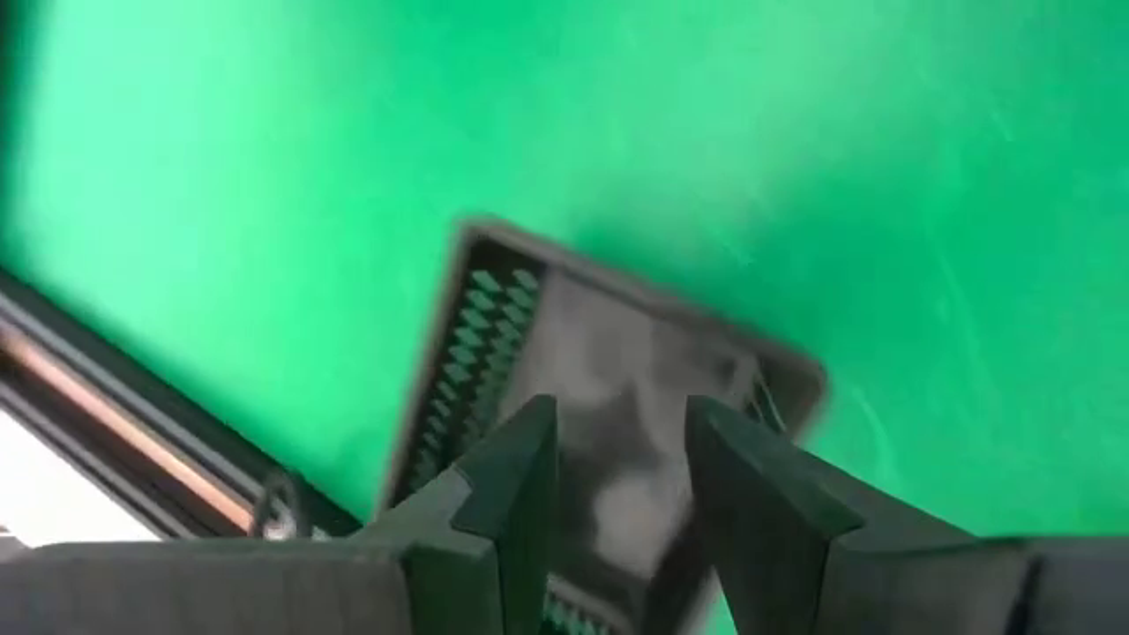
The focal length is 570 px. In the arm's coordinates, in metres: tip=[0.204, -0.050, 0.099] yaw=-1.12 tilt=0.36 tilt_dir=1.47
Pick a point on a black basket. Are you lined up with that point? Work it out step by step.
Black basket: at (583, 336)
Spot straight below the gripper: (685, 334)
Offset right in the picture ≈ -0.038 m
Offset up in the picture ≈ -0.003 m
Picture right, in the arm's axes = (cos(yaw), sin(yaw)) = (cos(-1.12), sin(-1.12)) = (0.436, -0.900)
Picture up, in the arm's axes = (-sin(yaw), cos(yaw)) = (0.900, 0.436)
Move = offset right * picture right + offset up * picture up = -0.038 * (0.436, -0.900) + (-0.003) * (0.900, 0.436) = (-0.019, 0.033) m
Goal = tip + move = (0.204, -0.050) + (-0.019, 0.033) = (0.185, -0.017) m
Length of the move = sqrt((-0.019)^2 + 0.033^2) = 0.038 m
Lined up (within 0.02 m)? 0.038 >= 0.02, so no
